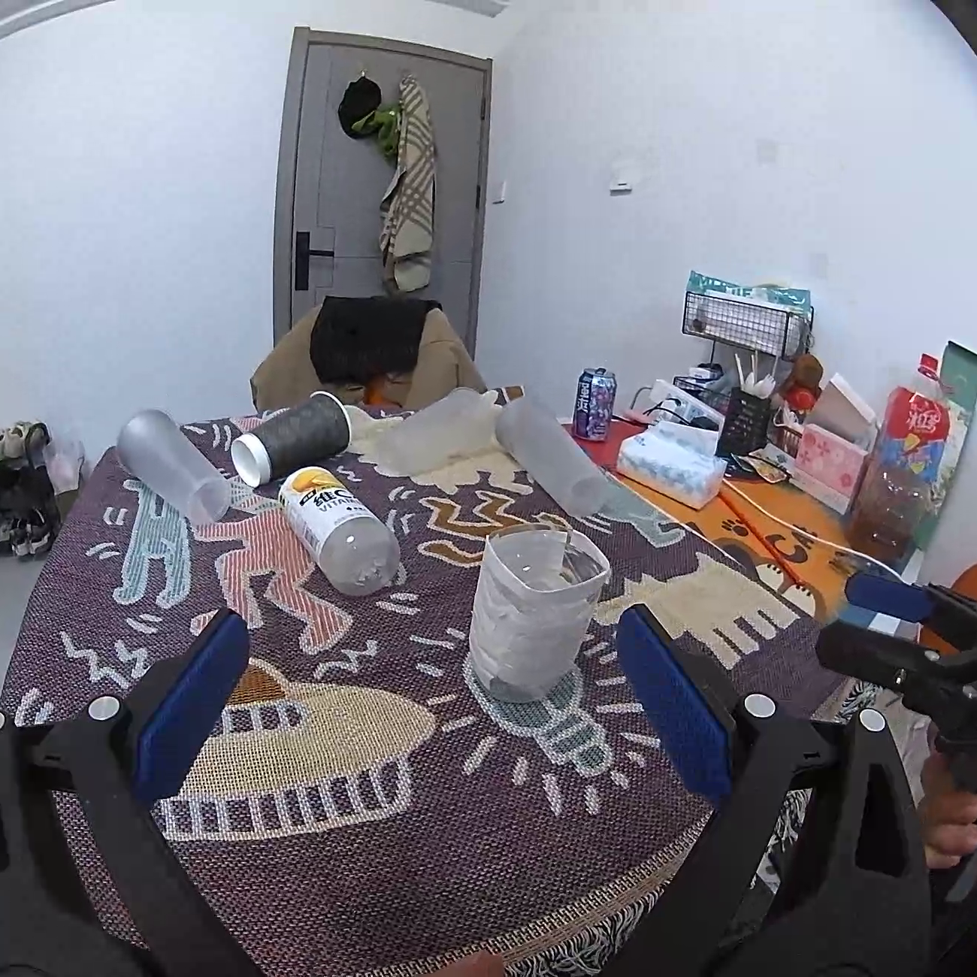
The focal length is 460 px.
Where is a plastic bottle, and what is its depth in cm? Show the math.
Location: (353, 547)
Edges: (312, 556), (363, 505)
Apparent span = √((363 − 312)² + (556 − 505)²) = 72 px
Physical span ≈ 5.7 cm
Distance = focal length × physical span ÷ apparent span = 460 × 5.7 ÷ 72 = 36.4 cm
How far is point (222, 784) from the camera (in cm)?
19.7
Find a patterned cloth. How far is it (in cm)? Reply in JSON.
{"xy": [365, 815], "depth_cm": 19.6}
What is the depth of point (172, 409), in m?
1.668
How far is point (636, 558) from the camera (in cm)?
42.9
